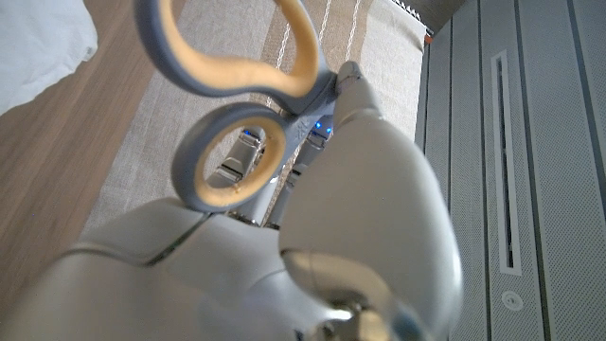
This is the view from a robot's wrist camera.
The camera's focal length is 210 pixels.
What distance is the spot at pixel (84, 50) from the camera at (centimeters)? About 26.6 cm.
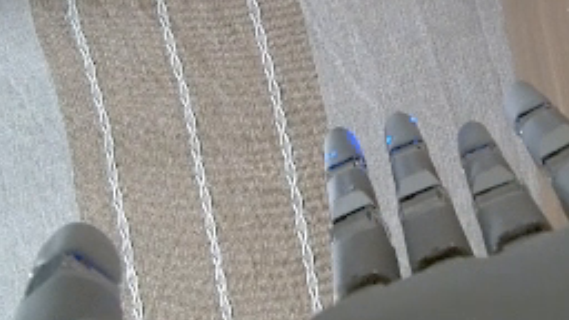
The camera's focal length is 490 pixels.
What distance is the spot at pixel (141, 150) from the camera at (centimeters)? About 63.7 cm.
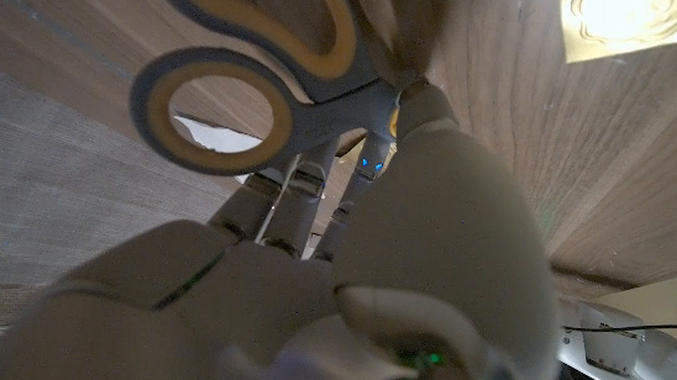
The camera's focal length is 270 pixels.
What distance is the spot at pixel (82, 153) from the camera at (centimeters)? About 45.1 cm.
